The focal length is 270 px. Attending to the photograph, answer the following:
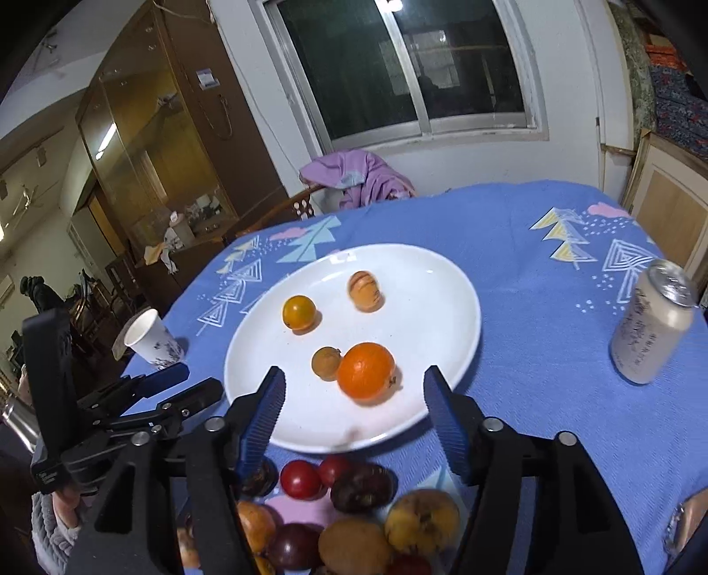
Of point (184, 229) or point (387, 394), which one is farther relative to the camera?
point (184, 229)

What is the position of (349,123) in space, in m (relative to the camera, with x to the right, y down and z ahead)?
(-0.033, -0.943, 1.222)

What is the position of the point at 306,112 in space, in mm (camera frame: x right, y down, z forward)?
(-258, -993, 1163)

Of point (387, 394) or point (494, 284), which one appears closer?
point (387, 394)

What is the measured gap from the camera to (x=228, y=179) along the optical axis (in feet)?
3.385

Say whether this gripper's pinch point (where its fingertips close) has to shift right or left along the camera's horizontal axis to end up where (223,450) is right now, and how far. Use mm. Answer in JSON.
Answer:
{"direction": "left", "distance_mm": 41}

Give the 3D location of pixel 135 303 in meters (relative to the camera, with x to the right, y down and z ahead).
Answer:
(-1.644, 0.014, 1.539)

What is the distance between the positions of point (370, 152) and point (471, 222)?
73.5cm

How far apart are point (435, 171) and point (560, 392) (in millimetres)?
1203

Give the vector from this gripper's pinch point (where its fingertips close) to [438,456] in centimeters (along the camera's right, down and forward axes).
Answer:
(5.8, 7.6, 3.9)

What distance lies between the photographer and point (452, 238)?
35.6 centimetres

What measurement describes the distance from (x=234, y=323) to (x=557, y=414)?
1.333ft

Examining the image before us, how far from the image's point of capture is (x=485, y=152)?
39.10 inches

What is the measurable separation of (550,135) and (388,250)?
3.850ft

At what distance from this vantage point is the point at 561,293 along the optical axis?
23.0 cm

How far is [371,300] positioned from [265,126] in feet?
4.477

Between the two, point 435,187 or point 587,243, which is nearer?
point 587,243

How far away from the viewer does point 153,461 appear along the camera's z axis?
5.4cm

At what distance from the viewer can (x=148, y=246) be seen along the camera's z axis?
1.493 meters

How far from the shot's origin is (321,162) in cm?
102.7

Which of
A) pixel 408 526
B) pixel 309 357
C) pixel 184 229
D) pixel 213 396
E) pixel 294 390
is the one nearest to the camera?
pixel 408 526

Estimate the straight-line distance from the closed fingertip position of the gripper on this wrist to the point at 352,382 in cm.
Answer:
6.8

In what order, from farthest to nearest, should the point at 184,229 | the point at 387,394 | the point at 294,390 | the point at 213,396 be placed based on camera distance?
the point at 184,229 > the point at 294,390 > the point at 387,394 > the point at 213,396

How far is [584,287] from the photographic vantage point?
22.1cm

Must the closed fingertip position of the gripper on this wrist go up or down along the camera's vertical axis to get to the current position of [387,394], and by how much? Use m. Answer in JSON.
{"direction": "down", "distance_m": 0.039}

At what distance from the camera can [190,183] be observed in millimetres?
1088

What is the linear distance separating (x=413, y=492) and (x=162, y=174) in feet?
5.402
